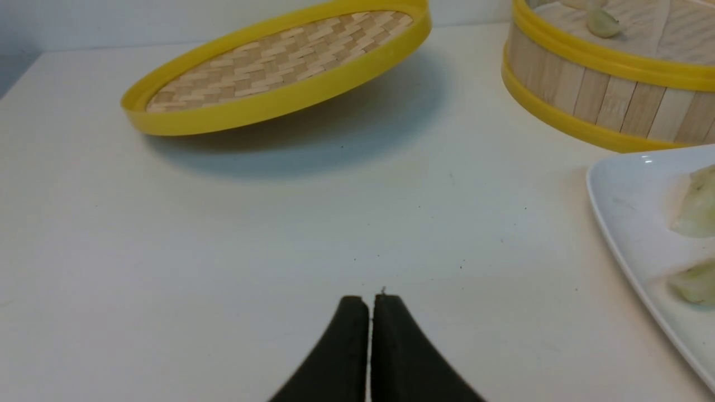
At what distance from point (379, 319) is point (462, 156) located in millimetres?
298

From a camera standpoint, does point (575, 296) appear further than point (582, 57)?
No

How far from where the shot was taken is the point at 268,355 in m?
0.264

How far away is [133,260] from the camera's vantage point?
0.316 metres

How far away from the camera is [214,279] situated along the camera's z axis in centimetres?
30.3

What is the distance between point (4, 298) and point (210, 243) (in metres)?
0.120

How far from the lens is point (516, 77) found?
0.429 m

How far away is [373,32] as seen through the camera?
44.7 centimetres

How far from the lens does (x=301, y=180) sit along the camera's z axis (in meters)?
0.369

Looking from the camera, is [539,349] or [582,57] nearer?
[539,349]

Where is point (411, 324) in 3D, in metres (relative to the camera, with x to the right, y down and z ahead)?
(0.010, 0.023, 0.100)

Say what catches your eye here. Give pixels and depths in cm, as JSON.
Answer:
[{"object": "plate", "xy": [625, 223], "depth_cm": 32.0}]

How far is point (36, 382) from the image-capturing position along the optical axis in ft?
0.839

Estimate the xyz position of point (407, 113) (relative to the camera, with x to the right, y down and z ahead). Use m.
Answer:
(0.041, -0.080, 0.432)

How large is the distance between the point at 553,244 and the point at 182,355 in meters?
0.226

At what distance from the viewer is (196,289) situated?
11.71 inches

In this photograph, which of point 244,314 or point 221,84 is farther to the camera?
point 221,84
